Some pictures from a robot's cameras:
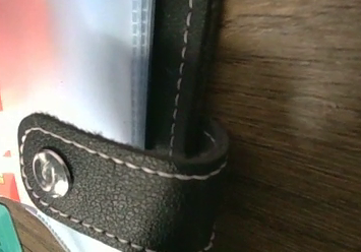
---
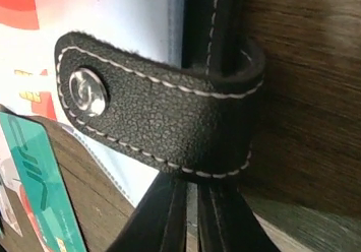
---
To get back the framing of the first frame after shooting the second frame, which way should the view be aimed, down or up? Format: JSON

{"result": "up"}

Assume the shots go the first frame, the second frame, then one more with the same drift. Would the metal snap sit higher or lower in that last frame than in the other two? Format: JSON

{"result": "higher"}

